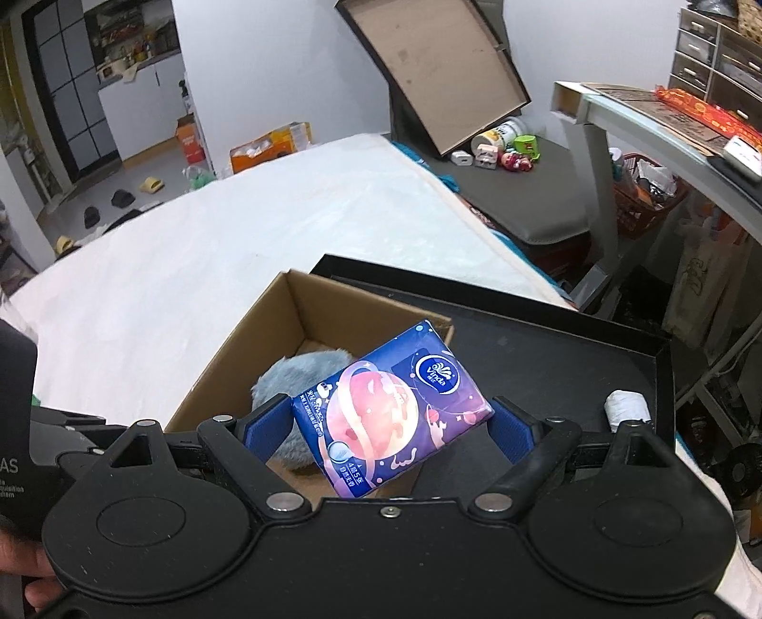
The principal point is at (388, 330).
> where is the tissue pack relative to the camera? answer as x, y, z in millimetres, using x right, y down, z forward.
(-5, 36, 118)
